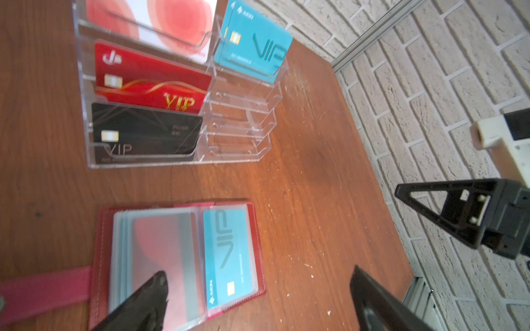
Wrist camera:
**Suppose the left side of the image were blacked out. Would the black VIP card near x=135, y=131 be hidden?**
Yes.

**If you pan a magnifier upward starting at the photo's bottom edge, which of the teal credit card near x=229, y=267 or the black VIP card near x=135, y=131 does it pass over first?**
The teal credit card.

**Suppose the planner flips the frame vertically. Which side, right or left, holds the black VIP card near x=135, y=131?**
Left.

